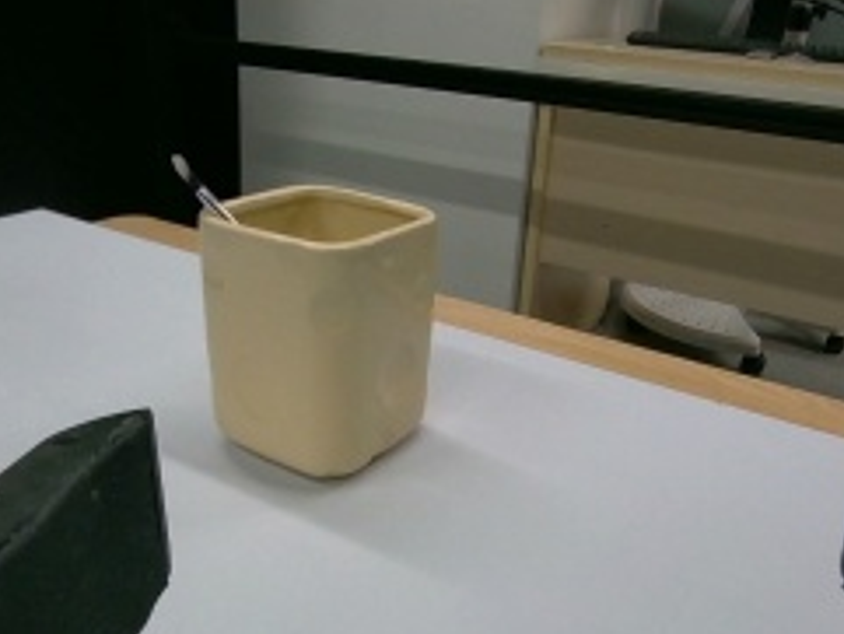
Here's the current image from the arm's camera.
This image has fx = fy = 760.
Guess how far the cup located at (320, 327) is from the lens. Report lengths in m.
The cup located at (320, 327) sits about 0.292 m away.
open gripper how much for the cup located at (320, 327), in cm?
9.5 cm
